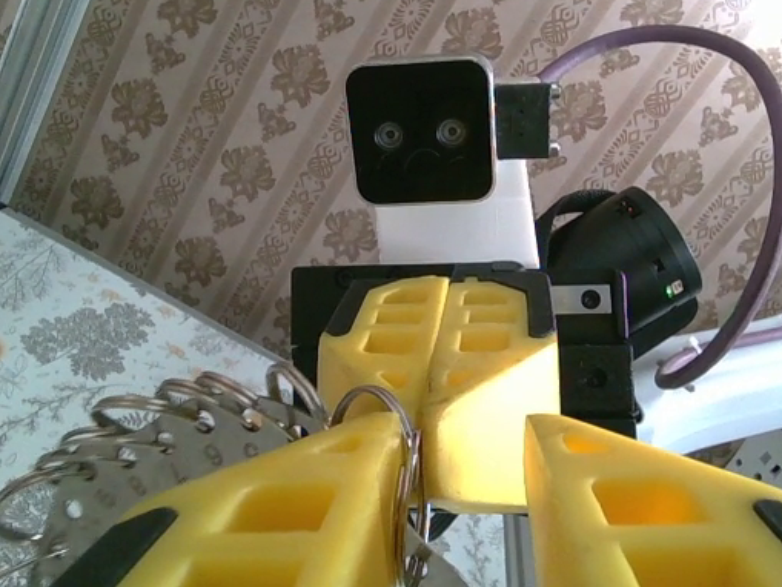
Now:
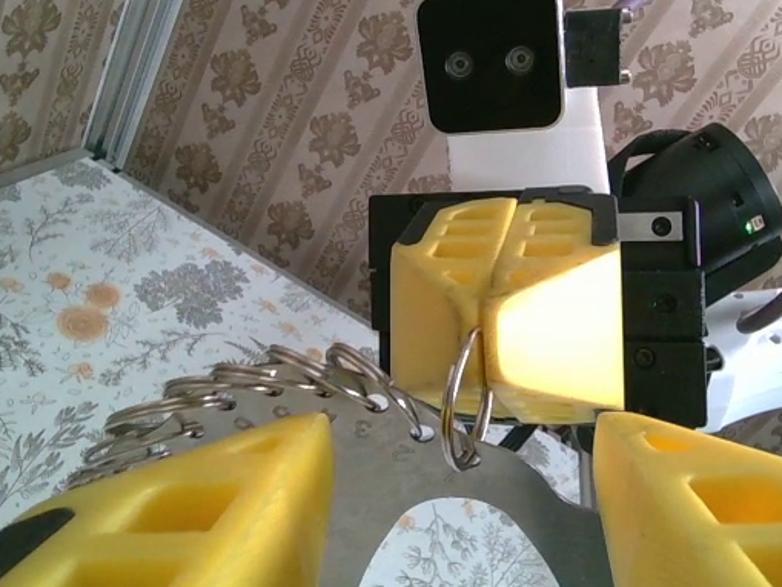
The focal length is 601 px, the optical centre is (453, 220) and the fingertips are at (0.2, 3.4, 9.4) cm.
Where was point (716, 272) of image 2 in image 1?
[638, 332]
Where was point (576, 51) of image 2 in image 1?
[507, 124]
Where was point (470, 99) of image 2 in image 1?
[401, 170]
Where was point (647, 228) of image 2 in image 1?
[577, 301]
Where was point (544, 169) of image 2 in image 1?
[474, 241]
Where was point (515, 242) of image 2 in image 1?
[450, 332]
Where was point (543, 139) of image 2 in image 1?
[472, 209]
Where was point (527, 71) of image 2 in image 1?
[459, 144]
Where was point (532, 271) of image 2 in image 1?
[470, 370]
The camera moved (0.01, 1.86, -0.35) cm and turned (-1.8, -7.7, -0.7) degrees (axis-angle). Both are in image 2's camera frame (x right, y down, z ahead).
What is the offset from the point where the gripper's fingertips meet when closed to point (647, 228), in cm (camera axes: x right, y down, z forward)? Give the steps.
Match in image 1: (577, 301)
Lens distortion: small
With the camera's turn undone = (577, 301) rotated by (1.8, 7.7, 0.7) degrees = (663, 287)
Shift in y = 287 - 228 = 59 px
Pixels from centre = 287 - 220 = 67 px
Depth = (focal length · move down - pixels from centre · move ahead) / shift = (601 · 1.86 - 67 · (-0.35)) / 59 = (1117.86 - (-23.45)) / 59 = 1141.31 / 59 = 19.3 cm
Right of the camera = (x - centre x) · depth / focal length = (647 - 453) · 19.3 / 601 = 6.2 cm
Down from the camera = (y - centre y) · depth / focal length = (228 - 220) · 19.3 / 601 = 0.3 cm
From the fingertips = (right, down, depth) - fingertips = (6.2, 0.3, 19.3) - (0.2, 3.4, 9.4) = (6.0, -3.1, 9.9) cm
Between the fingers? no
